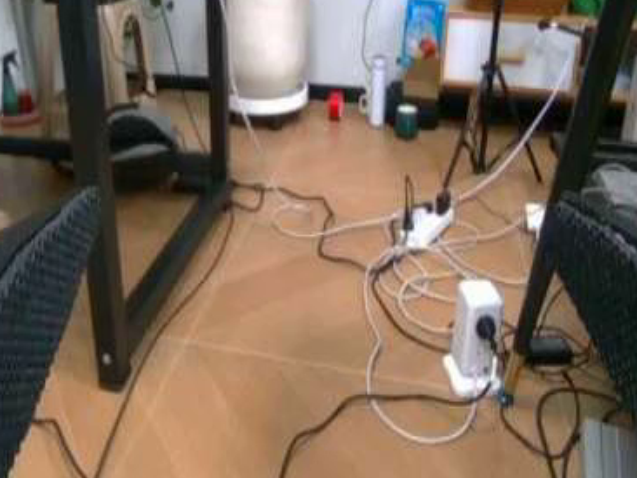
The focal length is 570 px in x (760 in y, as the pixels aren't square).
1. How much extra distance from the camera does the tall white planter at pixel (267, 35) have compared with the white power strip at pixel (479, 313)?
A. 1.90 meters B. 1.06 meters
B
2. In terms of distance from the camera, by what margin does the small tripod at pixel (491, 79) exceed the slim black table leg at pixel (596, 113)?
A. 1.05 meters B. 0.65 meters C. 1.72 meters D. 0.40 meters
A
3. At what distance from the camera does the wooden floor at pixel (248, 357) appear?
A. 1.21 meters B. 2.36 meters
A
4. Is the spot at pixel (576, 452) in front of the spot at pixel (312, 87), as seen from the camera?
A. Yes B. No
A
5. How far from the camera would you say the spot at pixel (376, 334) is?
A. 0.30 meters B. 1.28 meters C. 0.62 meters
B
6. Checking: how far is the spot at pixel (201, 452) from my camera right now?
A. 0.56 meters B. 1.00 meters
B
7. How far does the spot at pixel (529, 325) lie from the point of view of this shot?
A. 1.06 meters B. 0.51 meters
A
